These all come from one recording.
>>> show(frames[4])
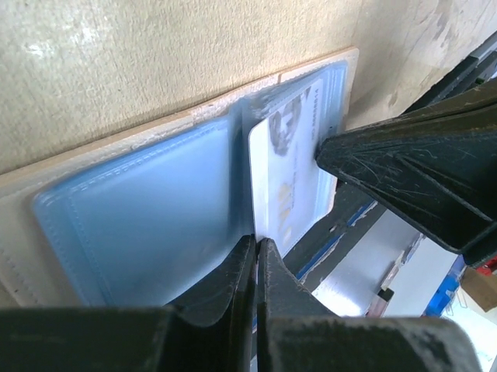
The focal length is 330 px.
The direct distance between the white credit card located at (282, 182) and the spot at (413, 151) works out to 58 millimeters.
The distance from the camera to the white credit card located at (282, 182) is 148 millimeters.
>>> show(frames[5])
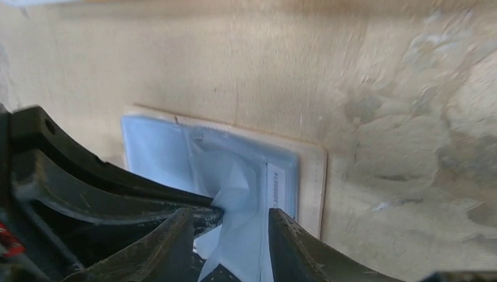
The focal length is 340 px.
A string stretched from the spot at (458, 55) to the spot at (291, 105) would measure 70 millimeters.
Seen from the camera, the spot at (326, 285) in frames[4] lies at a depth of 317 millimeters.
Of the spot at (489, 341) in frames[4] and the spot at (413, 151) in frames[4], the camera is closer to the spot at (413, 151) in frames[4].
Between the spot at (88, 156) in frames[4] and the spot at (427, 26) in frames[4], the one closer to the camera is the spot at (88, 156) in frames[4].
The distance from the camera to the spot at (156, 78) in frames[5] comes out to 224 millimeters.
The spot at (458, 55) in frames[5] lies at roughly 118 millimeters from the camera.
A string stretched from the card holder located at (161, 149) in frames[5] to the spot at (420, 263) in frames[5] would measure 167 millimeters.
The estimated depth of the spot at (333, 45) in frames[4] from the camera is 145 millimeters.
